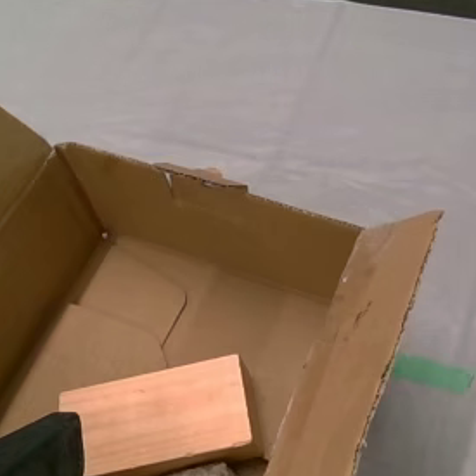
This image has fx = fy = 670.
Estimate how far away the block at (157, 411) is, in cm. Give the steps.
Actual size ≈ 6.3 cm
Edges: (149, 374), (170, 469)
Apparent size = sqrt((170 - 149)^2 + (469 - 374)^2) = 97 px
Distance = focal length * actual size / apparent size = 670 * 6.3 / 97 = 43.5 cm
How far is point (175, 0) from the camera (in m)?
0.691
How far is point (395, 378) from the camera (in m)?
0.464
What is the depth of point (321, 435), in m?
0.308
